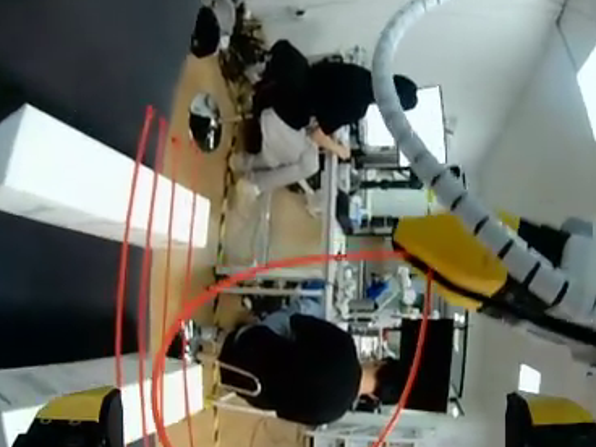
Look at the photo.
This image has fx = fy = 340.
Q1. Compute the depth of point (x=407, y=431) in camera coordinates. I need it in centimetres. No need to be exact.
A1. 388

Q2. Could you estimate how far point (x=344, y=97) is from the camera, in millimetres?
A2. 1600

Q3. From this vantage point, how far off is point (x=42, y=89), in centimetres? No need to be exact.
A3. 28

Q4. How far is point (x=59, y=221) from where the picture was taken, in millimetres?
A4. 286

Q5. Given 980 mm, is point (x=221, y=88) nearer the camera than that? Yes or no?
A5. no

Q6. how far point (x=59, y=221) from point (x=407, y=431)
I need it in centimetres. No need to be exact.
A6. 490

